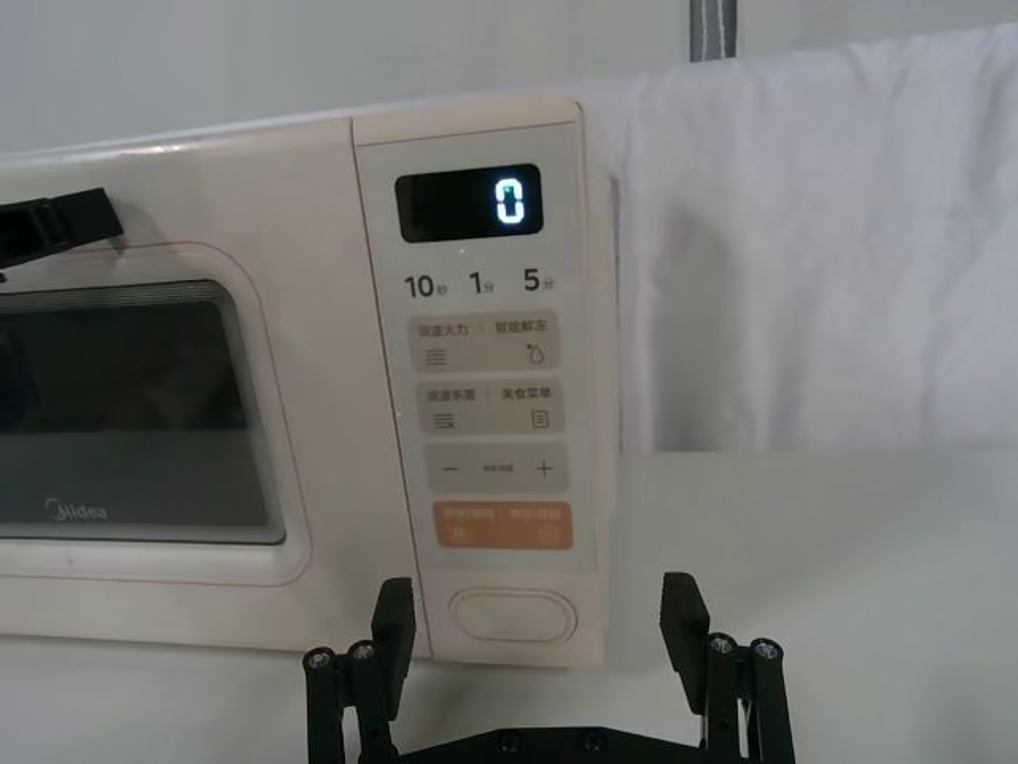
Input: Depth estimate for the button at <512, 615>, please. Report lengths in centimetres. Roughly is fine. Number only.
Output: 28
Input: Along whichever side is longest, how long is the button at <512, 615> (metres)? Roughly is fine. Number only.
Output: 0.06
